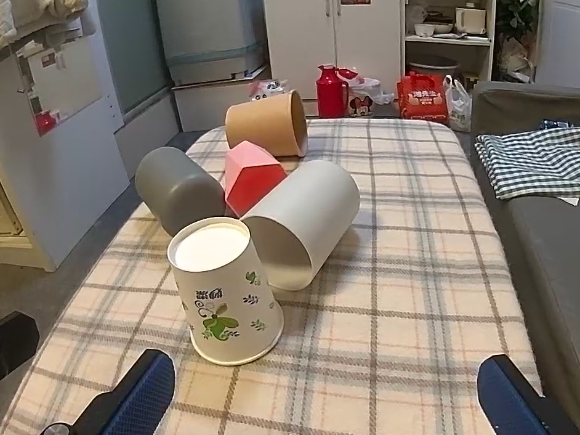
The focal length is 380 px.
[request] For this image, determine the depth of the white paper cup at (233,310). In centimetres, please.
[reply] 22.5 centimetres.
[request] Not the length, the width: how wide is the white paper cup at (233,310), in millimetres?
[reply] 56 millimetres.
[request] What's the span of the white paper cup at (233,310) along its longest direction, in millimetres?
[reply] 100 millimetres.
